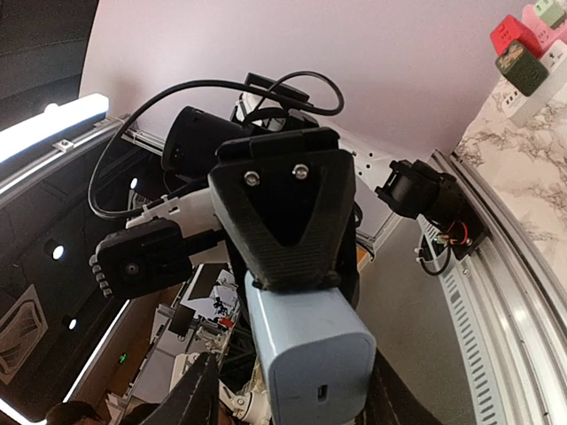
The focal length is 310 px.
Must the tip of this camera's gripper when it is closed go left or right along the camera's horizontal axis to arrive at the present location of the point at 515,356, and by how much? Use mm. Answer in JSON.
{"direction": "right", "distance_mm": 259}

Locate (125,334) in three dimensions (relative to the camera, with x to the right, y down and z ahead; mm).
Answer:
(-2273, 1866, 3973)

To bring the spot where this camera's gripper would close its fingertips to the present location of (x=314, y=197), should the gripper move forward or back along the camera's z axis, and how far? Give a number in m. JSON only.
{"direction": "forward", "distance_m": 0.039}

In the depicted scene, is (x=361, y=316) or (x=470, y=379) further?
(x=361, y=316)

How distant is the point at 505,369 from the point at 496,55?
612mm

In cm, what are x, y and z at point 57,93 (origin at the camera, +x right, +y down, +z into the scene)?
(-199.4, -106.3, 215.1)

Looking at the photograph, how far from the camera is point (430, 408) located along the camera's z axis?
0.314m

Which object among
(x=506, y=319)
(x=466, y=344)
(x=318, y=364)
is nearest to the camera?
(x=318, y=364)

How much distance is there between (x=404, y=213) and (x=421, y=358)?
0.224m

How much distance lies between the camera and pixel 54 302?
10.172 ft

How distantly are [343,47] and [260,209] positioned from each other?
56.3 cm

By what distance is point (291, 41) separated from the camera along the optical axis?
1.880 feet

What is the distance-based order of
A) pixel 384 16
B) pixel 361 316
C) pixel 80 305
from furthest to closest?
pixel 80 305
pixel 361 316
pixel 384 16

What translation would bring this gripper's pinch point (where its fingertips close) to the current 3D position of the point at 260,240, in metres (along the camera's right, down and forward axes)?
(-0.006, -0.042, 0.002)

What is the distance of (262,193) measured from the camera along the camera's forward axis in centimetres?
13.1

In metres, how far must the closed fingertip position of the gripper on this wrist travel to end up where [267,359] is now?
0.032

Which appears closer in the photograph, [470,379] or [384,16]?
[470,379]

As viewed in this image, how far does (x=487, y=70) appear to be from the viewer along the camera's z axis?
1.670ft

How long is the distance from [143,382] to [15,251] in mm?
2239

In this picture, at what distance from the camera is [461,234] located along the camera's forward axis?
41.7 cm

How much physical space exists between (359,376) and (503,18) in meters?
0.752

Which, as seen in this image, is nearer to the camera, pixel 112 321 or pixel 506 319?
pixel 506 319

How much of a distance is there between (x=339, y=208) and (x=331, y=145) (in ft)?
0.167

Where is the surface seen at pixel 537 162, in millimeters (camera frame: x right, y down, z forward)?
(359, -66, 311)

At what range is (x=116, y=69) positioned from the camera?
660mm

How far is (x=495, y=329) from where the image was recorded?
0.930 ft

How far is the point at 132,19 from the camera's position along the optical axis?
23.08 inches
